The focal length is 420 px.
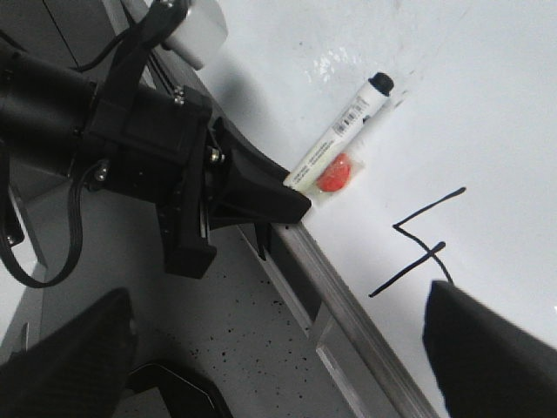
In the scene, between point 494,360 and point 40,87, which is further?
point 40,87

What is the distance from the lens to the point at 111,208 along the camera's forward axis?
1.302m

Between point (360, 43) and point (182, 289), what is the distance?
1.034 m

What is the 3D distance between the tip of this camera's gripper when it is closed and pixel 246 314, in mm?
1073

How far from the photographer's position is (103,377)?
92 millimetres

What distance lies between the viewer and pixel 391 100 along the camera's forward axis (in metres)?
0.264

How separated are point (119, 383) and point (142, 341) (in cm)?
115.5

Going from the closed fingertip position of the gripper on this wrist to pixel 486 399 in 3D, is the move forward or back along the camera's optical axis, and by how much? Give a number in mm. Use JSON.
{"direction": "back", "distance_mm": 33}

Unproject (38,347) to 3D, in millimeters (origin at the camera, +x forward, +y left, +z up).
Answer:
(82, 46, -28)

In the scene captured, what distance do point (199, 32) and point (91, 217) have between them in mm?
1223

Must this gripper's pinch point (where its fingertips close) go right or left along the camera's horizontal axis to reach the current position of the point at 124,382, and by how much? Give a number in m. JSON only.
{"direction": "left", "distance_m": 0.039}

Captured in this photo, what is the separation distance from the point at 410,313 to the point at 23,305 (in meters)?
0.350

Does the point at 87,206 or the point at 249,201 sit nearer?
the point at 249,201

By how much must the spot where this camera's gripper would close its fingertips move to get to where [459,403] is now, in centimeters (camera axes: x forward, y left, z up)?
(-2.2, -3.9, -1.3)

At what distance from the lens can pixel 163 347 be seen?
3.750ft

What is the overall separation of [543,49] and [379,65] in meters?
0.088

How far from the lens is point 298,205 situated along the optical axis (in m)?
0.281

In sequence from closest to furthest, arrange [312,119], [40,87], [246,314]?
[40,87]
[312,119]
[246,314]

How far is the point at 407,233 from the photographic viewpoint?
0.838 ft

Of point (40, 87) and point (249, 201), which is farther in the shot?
point (249, 201)

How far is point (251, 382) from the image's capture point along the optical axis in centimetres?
108.1

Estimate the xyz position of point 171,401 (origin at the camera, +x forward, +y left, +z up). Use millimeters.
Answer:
(999, 258, -467)

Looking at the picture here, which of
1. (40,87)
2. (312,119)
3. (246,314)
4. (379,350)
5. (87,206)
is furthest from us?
(87,206)

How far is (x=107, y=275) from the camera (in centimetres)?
122.8

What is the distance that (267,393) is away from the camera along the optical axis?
1067mm

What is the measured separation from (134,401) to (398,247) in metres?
0.897

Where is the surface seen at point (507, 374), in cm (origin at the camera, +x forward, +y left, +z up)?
(7.7, -4.0, -3.1)
